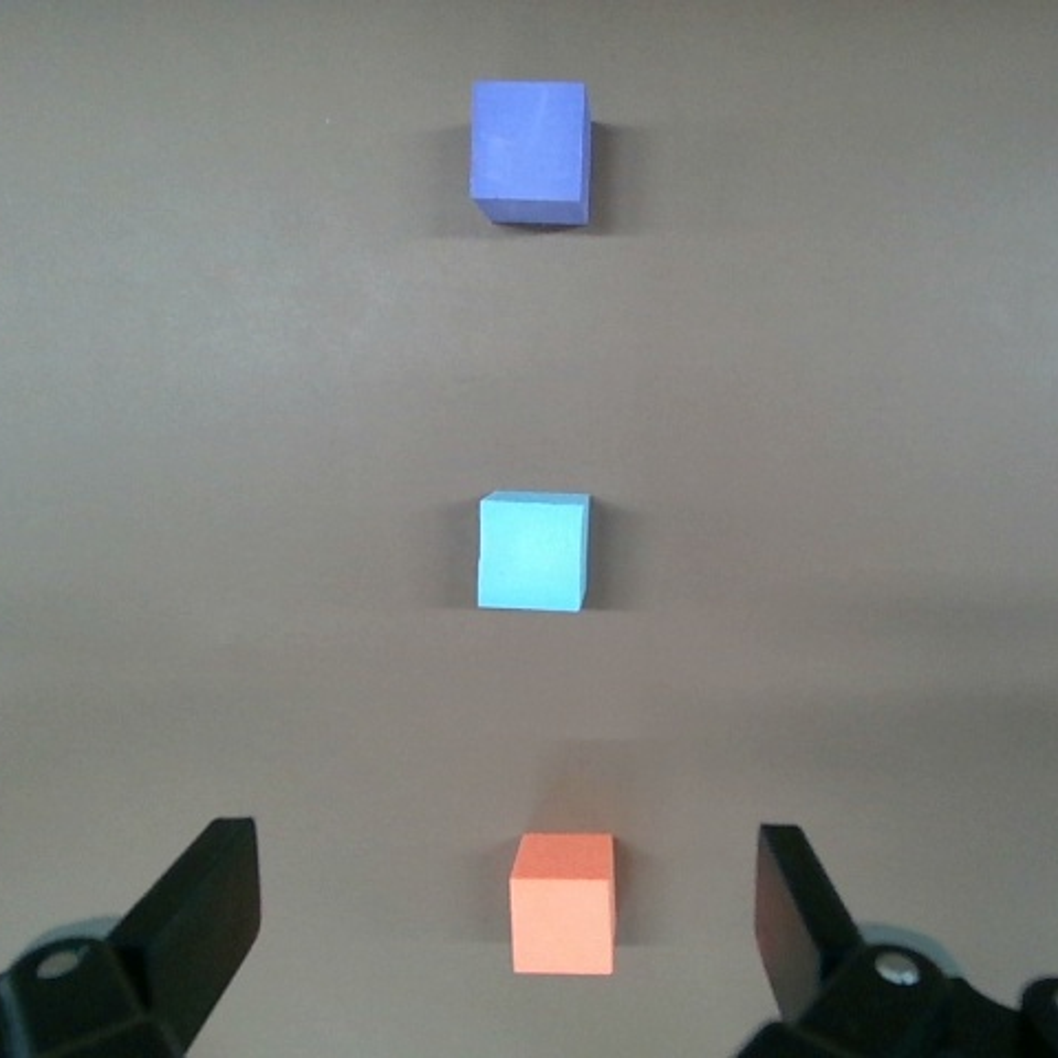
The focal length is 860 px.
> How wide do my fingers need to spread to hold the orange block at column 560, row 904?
Around 6 centimeters.
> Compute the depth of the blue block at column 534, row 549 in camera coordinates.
Around 48 centimeters.
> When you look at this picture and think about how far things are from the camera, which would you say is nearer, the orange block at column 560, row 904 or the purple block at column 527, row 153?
The purple block.
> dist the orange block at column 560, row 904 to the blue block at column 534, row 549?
Around 22 centimeters.
